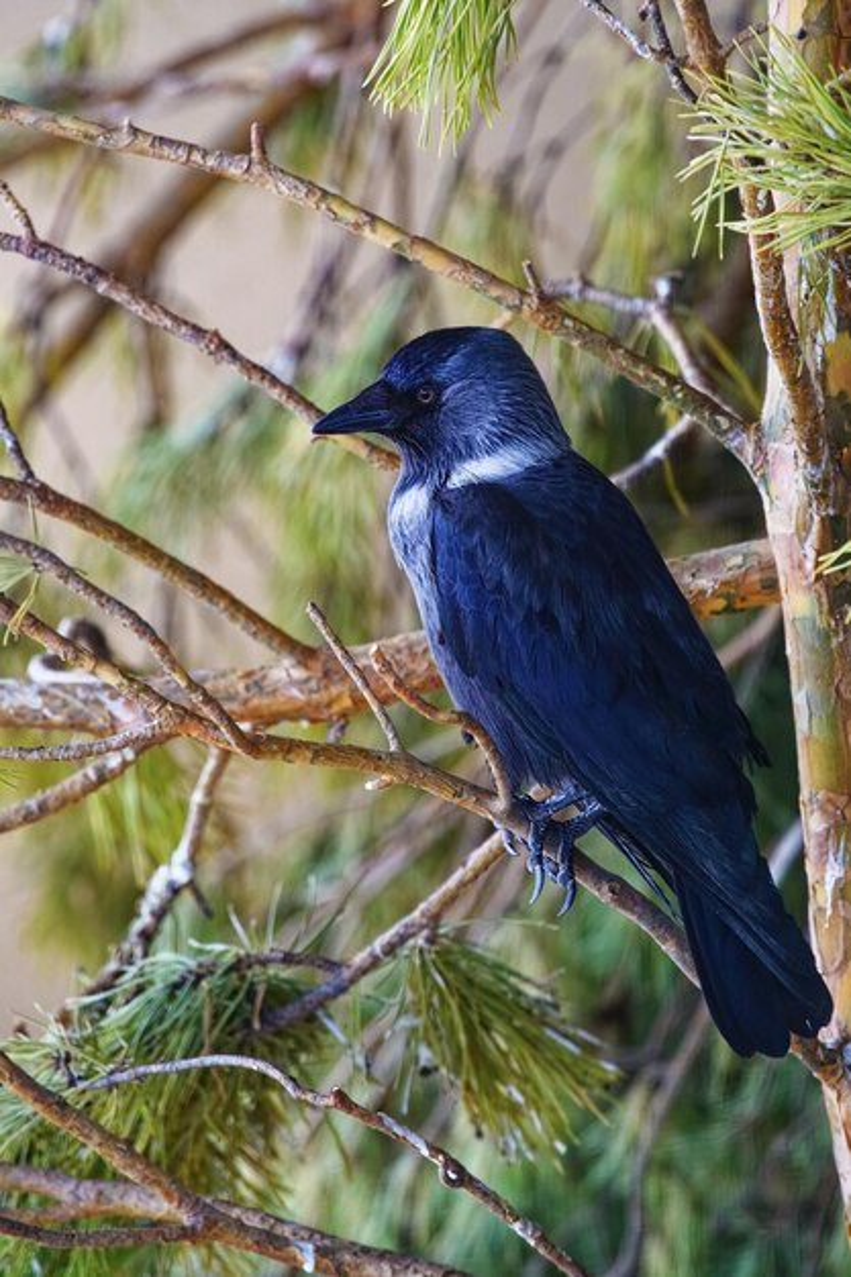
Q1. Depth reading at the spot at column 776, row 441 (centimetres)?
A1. 94.3 centimeters

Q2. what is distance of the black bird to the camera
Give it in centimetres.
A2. 104.2 centimeters

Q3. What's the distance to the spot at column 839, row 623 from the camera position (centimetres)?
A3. 92.2 centimeters

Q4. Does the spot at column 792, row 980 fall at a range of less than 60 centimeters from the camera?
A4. no

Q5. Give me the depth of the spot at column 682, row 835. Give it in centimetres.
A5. 100.5 centimeters

